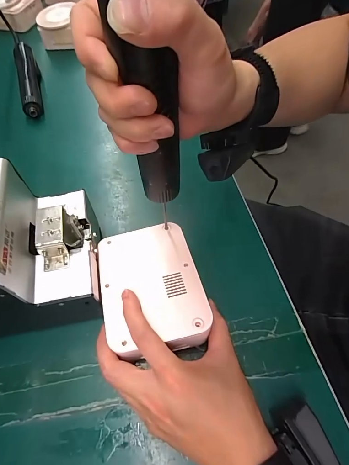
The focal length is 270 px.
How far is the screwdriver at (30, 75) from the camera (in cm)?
53.5
